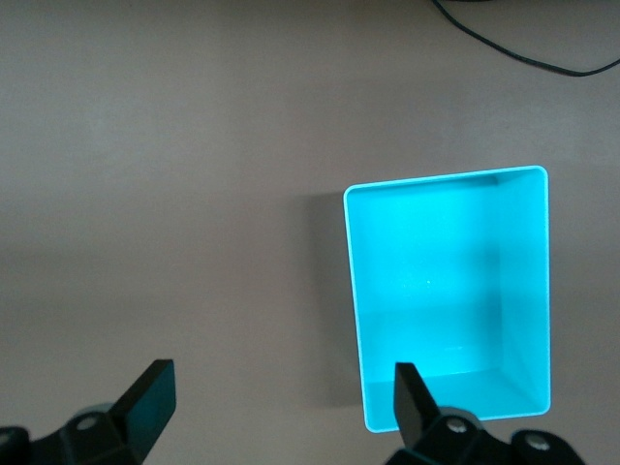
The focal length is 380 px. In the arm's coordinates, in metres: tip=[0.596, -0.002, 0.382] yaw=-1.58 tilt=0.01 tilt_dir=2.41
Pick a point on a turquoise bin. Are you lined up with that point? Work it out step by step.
Turquoise bin: pixel (449, 251)
Where the gripper would land: (303, 244)
Offset right in the picture ≈ 0.209 m
Offset up in the picture ≈ -0.012 m
Picture right, in the arm's axes = (cos(yaw), sin(yaw)) = (cos(-1.58), sin(-1.58)) = (-0.009, -1.000)
Picture up, in the arm's axes = (-sin(yaw), cos(yaw)) = (1.000, -0.009)
Move = offset right · picture right + offset up · picture up = 0.209 · (-0.009, -1.000) + (-0.012) · (1.000, -0.009) = (-0.014, -0.209) m
Target = tip + move = (0.596, -0.002) + (-0.014, -0.209) = (0.582, -0.211) m
Length of the move = √((-0.014)² + (-0.209)²) = 0.209 m
Lined up (within 0.02 m)? 0.209 ≥ 0.02, so no
